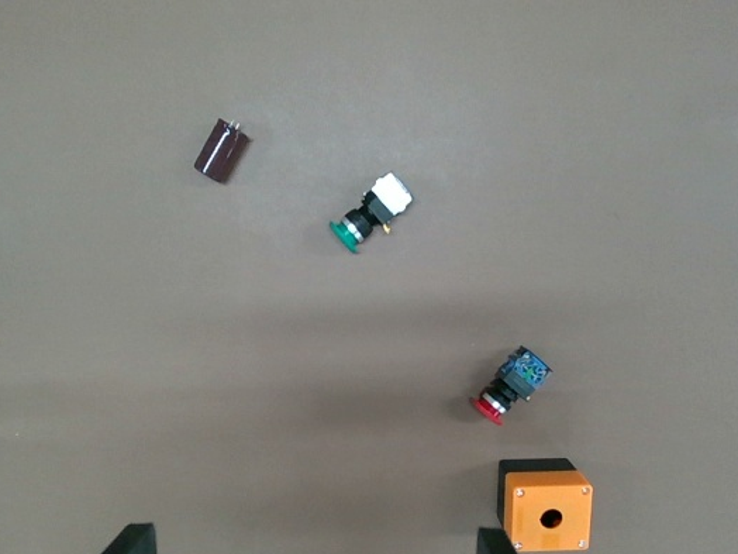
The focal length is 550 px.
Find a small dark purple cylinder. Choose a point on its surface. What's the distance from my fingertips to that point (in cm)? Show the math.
Where the fingertips would meet: at (321, 539), depth ≈ 16.4 cm
Small dark purple cylinder: at (227, 141), depth ≈ 50.0 cm
Forward = object depth - fingertip depth = 50.0 - 16.4 = 33.6 cm
Right of the fingertips ≈ -10.9 cm
Down from the fingertips ≈ -24.3 cm
Distance = √(forward² + right² + down²) = √(33.6² + (-10.9)² + (-24.3)²) = 42.9 cm
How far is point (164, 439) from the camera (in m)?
0.59
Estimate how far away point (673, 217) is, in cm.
53.0
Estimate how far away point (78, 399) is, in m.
0.58
